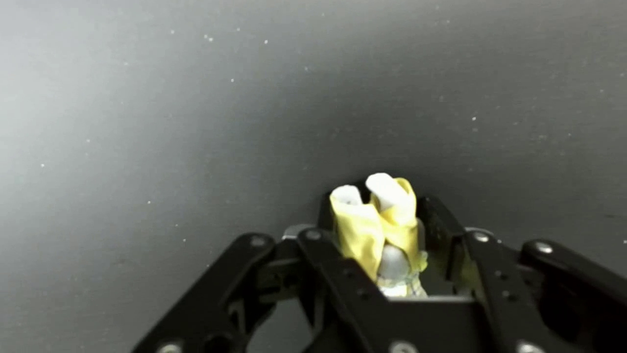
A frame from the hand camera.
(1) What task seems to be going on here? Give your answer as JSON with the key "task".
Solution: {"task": "gripping a small object"}
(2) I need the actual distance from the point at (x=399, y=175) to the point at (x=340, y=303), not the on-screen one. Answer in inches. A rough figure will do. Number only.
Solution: 4
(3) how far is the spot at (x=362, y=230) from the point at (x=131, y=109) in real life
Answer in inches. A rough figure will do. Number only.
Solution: 4
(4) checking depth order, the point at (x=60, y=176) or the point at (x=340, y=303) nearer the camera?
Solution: point at (x=340, y=303)
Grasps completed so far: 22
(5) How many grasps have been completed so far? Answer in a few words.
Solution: 22 grasps
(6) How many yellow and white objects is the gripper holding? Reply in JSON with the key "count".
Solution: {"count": 1}
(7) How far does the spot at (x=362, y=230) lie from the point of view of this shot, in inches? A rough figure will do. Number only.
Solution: 6
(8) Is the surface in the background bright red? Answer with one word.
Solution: No
